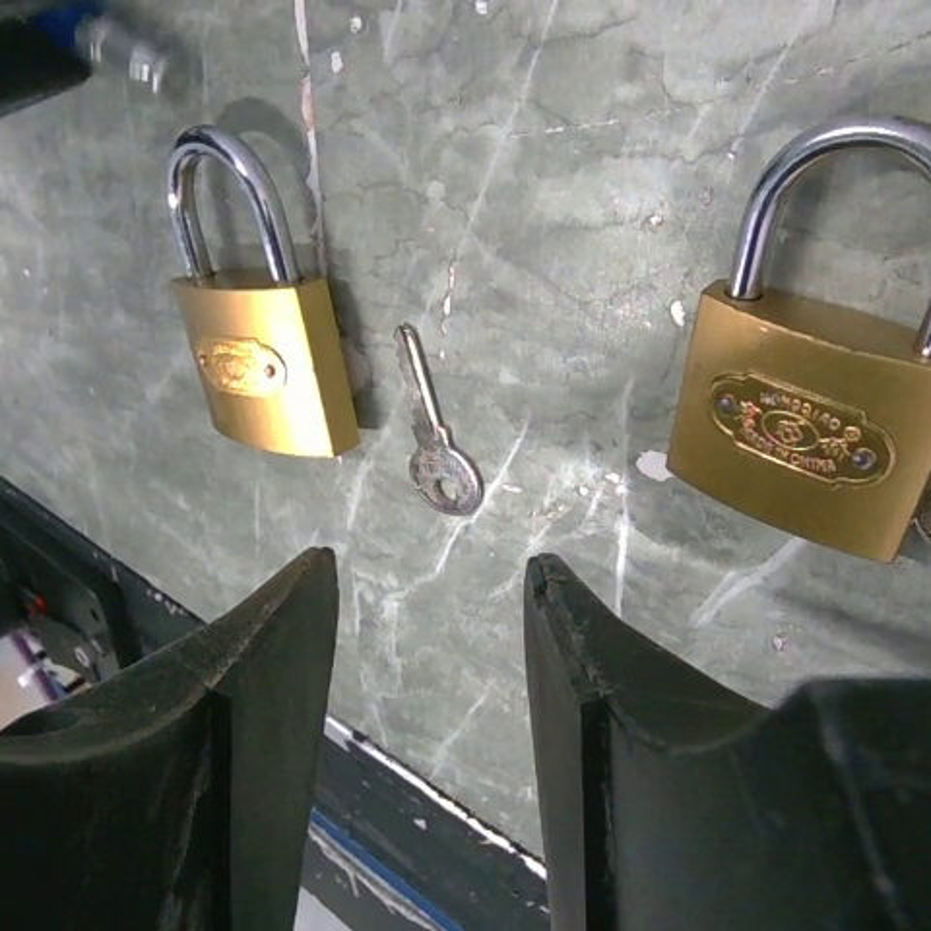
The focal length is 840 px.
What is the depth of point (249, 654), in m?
0.09
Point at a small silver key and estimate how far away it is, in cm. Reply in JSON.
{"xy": [447, 480], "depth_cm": 18.8}
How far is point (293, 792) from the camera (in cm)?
11.1
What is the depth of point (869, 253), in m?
0.11
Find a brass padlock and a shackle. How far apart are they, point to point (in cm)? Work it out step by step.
Brass padlock: pixel (823, 392), depth ≈ 11.3 cm
Shackle: pixel (904, 136), depth ≈ 9.8 cm
Difference in the image plane ≈ 2.9 cm
Depth difference = 11.3 - 9.8 = 1.5 cm
Distance = sqrt(difference in the image plane^2 + depth difference^2) = sqrt(2.9^2 + 1.5^2) = 3.3 cm
